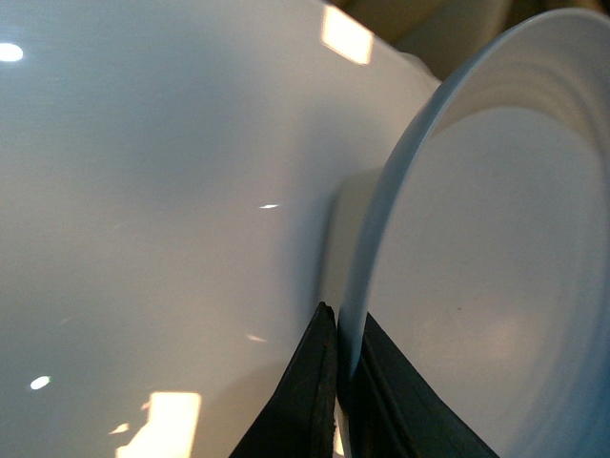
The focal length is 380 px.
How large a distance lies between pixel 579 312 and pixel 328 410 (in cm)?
17.4

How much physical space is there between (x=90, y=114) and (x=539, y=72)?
362mm

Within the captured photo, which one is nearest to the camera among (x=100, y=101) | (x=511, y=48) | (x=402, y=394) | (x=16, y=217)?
(x=402, y=394)

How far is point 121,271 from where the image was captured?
356mm

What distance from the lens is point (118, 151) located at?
36.5 cm

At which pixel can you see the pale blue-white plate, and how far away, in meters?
(496, 268), 0.147 meters

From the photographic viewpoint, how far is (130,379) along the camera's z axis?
35.1 cm

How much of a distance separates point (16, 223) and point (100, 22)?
0.681 ft

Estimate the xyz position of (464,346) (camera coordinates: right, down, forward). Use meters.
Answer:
(0.060, 0.042, 0.141)

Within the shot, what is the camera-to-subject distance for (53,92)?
1.098 feet

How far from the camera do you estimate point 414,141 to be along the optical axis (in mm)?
87

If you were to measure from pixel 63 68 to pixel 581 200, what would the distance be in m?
0.41

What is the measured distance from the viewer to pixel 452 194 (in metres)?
0.13

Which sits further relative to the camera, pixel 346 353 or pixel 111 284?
pixel 111 284

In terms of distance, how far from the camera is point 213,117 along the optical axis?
1.411 ft

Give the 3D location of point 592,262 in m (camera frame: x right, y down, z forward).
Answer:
(0.139, 0.014, 0.182)

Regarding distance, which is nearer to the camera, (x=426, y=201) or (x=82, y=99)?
(x=426, y=201)

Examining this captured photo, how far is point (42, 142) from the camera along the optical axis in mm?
326
